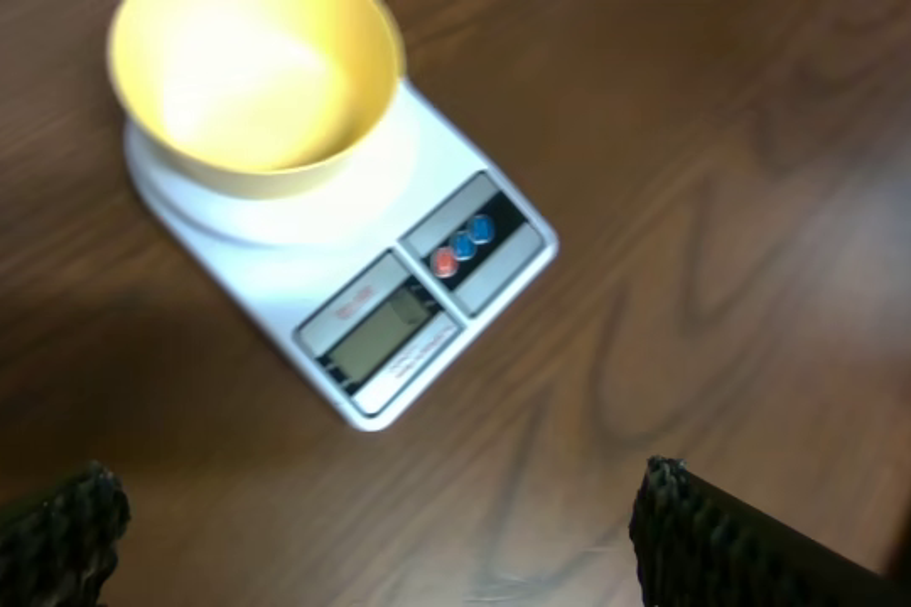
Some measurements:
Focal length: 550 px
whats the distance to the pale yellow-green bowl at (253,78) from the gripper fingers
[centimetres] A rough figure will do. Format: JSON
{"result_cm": 24}
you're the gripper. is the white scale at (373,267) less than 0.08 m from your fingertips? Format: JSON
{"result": false}
